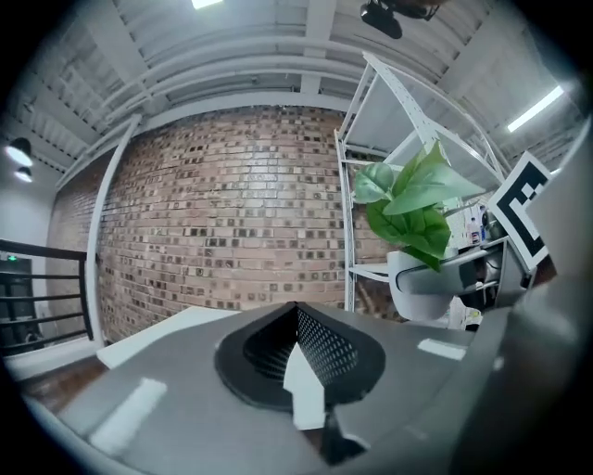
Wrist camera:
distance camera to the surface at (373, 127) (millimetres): 686
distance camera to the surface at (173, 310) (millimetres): 656
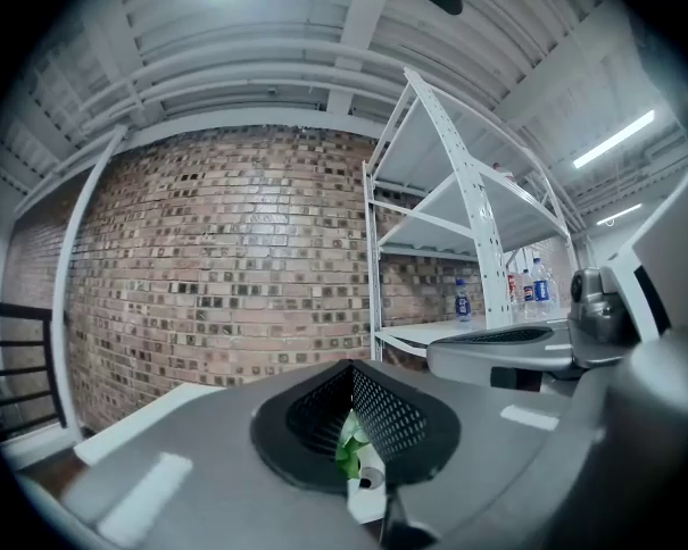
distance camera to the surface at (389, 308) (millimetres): 838
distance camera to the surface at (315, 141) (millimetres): 969
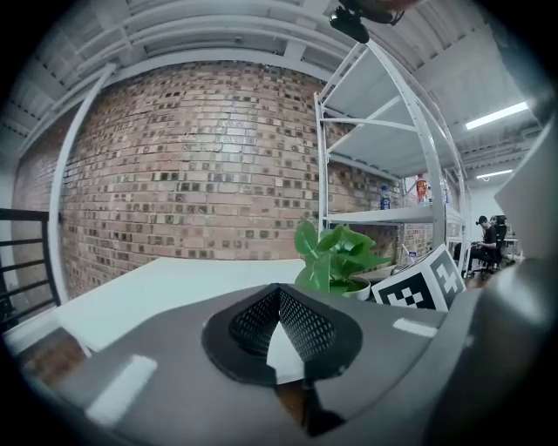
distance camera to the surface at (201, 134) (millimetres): 624
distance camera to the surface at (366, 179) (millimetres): 911
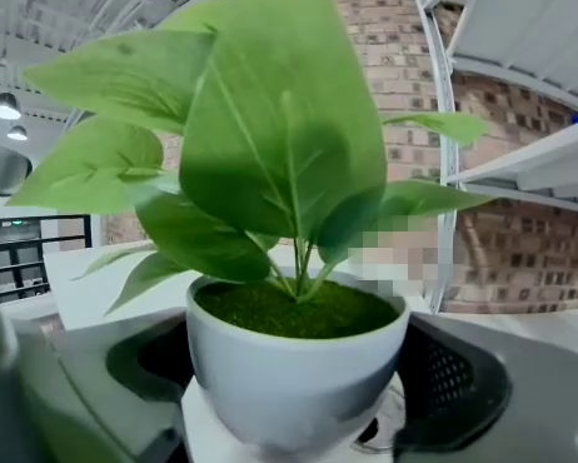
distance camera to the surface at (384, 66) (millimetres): 465
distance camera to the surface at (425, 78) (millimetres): 420
